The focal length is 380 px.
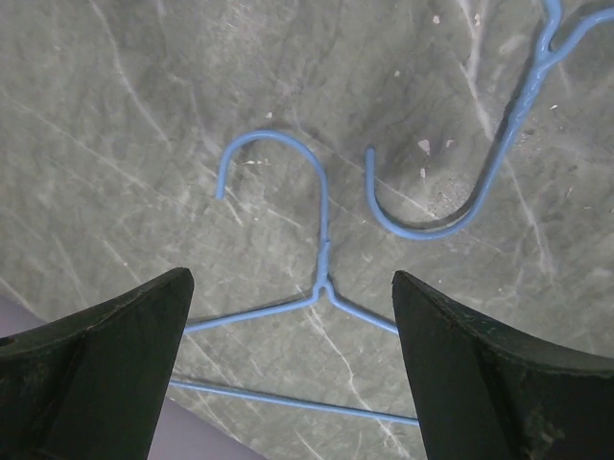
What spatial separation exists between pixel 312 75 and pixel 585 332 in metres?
0.195

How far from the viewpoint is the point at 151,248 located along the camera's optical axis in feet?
0.787

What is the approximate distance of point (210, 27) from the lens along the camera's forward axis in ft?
0.522

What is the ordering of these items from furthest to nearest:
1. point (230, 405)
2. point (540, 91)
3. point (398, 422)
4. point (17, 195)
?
point (230, 405) → point (398, 422) → point (17, 195) → point (540, 91)

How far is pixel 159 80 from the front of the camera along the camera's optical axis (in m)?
0.177

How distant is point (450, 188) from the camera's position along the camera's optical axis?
0.571 ft

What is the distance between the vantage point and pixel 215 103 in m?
0.177

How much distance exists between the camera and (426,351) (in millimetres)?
115

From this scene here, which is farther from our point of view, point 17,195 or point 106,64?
point 17,195

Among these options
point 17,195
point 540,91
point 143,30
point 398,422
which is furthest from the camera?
point 398,422

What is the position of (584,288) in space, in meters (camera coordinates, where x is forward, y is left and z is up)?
(0.186, -0.140, -0.028)

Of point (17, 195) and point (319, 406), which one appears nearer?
point (17, 195)

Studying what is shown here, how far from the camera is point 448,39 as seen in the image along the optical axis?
0.142 metres

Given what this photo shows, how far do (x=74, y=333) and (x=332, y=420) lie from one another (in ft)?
0.866

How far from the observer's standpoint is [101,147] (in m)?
0.206

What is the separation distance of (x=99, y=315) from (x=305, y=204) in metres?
0.120

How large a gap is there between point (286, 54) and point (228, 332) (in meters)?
0.189

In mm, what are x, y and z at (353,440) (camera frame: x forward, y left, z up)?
(309, -39, -172)

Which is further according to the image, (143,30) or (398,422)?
(398,422)

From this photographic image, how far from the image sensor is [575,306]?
193 millimetres

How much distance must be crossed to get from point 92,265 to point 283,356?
14.9cm

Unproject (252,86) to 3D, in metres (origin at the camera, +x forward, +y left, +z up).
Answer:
(0.169, 0.024, 0.066)

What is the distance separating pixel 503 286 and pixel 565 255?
1.27 inches
